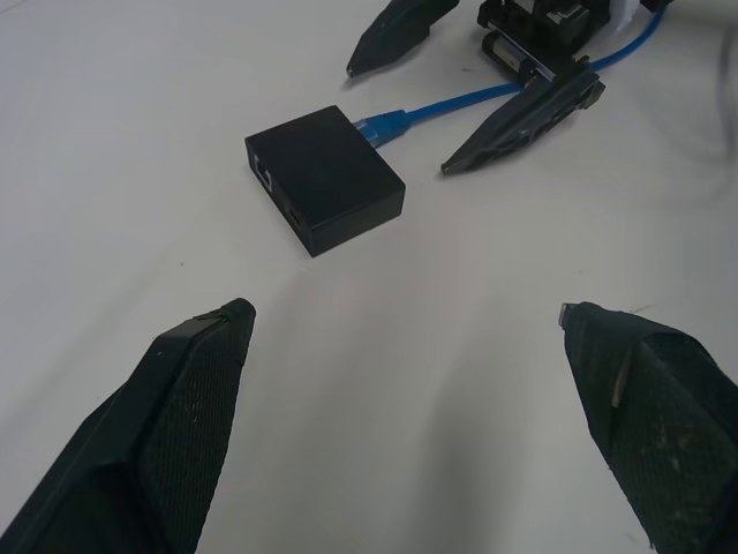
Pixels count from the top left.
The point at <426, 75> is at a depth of 23.8 cm.
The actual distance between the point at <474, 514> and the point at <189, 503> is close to 9.7 cm.
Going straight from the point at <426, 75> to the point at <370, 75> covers 2.9 cm.
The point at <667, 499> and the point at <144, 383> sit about 7.8 cm from each other.
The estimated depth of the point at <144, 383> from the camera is 6.6 cm.
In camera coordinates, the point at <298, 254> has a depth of 18.1 cm.
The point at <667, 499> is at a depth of 6.6 cm.
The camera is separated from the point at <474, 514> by 13.7 cm.
